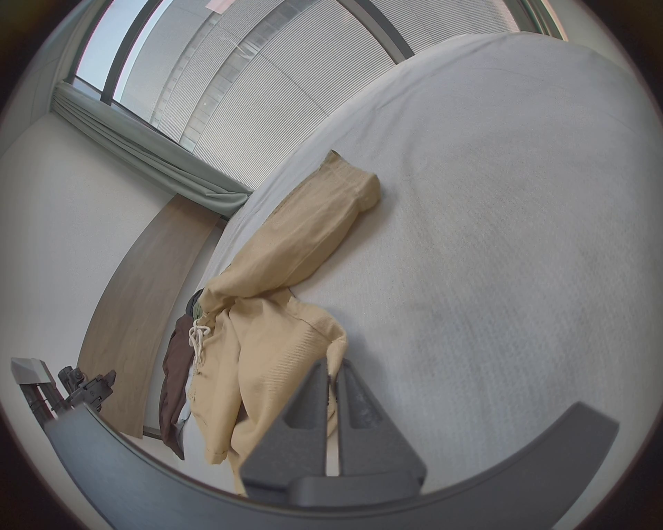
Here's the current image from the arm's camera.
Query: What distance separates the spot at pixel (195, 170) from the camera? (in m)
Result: around 0.930 m
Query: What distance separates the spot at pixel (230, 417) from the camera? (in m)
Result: around 0.126 m
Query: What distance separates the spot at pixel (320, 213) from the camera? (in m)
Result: around 0.157 m
